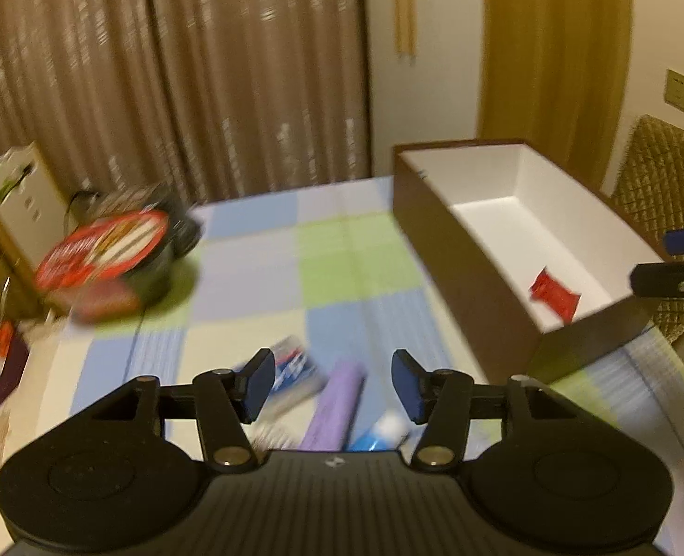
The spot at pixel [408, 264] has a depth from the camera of 18 inches.
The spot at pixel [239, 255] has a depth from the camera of 19 inches.
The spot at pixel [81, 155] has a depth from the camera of 44 inches.
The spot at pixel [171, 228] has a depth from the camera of 18 inches.
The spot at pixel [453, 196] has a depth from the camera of 21 inches.
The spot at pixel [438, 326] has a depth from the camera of 15 inches.
